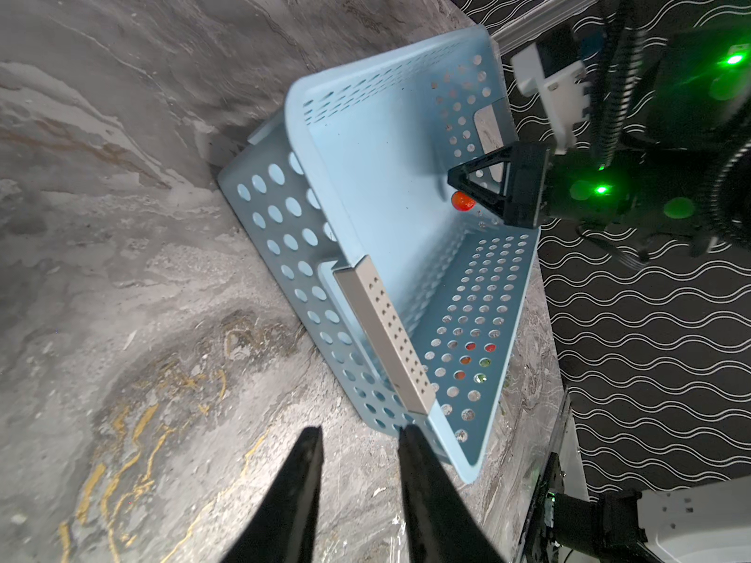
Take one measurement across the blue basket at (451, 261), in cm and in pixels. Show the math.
Actual size ≈ 20.5 cm
Edges: (342, 66), (468, 482)
Size in the image = sqrt((468 - 342)^2 + (482 - 66)^2) = 435 px
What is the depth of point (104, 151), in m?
0.136
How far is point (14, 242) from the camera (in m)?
0.113
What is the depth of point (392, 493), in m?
0.248
